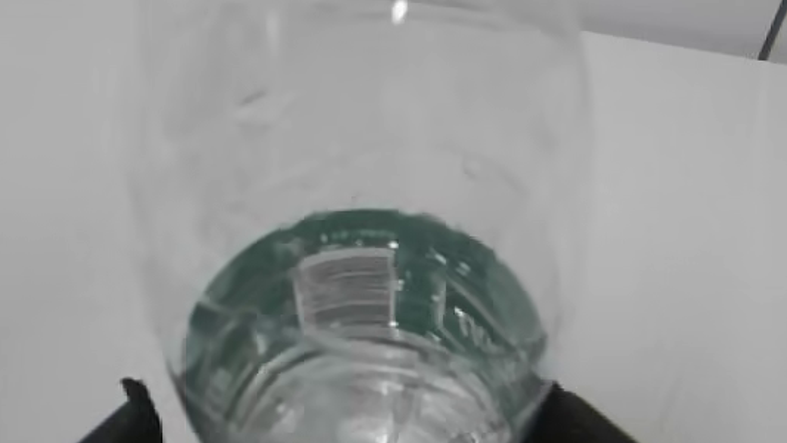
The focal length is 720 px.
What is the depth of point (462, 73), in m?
0.330
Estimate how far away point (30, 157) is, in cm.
29.1
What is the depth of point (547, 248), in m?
0.245
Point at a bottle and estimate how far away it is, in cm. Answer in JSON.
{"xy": [359, 152], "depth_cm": 28.9}
